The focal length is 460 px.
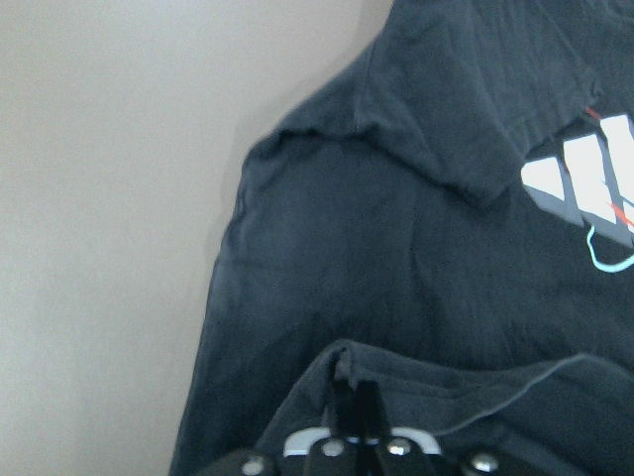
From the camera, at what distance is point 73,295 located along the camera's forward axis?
0.228 meters

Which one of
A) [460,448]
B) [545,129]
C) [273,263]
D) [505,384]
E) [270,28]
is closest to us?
[460,448]

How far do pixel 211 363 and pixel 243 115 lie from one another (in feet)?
0.470

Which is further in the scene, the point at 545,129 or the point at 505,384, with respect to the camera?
the point at 545,129

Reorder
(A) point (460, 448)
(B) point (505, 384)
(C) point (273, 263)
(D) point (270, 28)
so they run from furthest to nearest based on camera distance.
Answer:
(D) point (270, 28)
(C) point (273, 263)
(B) point (505, 384)
(A) point (460, 448)

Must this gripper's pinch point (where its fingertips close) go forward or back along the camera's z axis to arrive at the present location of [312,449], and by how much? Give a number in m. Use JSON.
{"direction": "back", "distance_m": 0.047}

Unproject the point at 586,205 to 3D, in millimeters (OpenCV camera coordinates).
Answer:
(190, -23, 328)

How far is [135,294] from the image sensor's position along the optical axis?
9.34 inches

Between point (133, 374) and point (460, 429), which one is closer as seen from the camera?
point (460, 429)

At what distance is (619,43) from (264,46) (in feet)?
0.985

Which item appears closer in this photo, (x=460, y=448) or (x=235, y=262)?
(x=460, y=448)

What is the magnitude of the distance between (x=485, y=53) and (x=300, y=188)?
163mm

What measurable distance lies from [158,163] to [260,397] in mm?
137

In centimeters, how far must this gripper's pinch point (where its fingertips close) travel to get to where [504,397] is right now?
9.5

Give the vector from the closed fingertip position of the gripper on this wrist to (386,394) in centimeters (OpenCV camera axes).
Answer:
(1.4, 0.4, 2.2)

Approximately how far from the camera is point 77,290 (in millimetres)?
229

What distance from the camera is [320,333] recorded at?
254 mm

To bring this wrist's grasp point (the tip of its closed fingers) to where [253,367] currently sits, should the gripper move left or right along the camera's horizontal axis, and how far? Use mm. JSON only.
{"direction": "left", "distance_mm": 47}

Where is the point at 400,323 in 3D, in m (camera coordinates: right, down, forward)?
(0.046, 0.050, 0.266)

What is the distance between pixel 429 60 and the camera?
296 mm

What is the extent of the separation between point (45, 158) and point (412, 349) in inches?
8.87

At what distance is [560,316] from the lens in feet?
0.973

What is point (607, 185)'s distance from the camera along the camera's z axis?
0.344m

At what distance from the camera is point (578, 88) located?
1.146ft

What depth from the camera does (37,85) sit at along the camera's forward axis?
24.2 cm

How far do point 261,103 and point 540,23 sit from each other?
0.769 ft

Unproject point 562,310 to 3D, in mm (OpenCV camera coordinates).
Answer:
(157, 48, 298)
